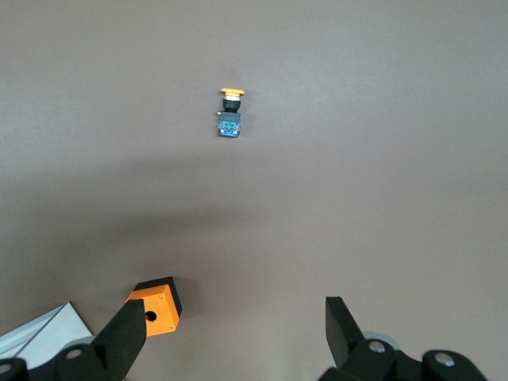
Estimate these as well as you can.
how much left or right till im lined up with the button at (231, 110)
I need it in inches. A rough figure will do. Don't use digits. one inch left
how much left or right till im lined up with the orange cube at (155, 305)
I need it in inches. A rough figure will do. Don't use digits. six inches left
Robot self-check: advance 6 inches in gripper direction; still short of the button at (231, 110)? yep
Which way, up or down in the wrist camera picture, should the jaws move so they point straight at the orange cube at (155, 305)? down
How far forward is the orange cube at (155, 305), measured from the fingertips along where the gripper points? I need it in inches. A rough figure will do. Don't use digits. fourteen inches
